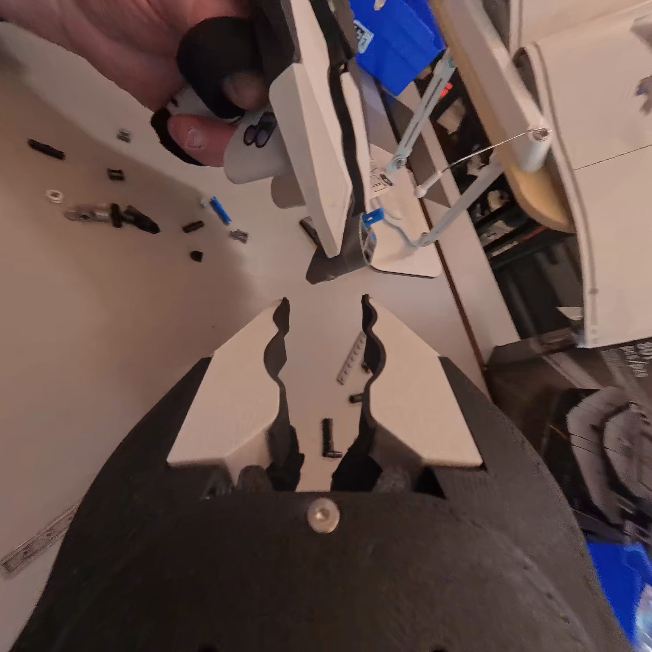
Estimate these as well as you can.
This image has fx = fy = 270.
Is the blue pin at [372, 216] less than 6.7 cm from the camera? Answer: no
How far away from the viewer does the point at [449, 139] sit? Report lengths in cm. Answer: 215.9
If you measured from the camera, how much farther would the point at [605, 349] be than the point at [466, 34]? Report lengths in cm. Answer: 4.4
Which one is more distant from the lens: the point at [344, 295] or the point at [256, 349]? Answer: point at [344, 295]
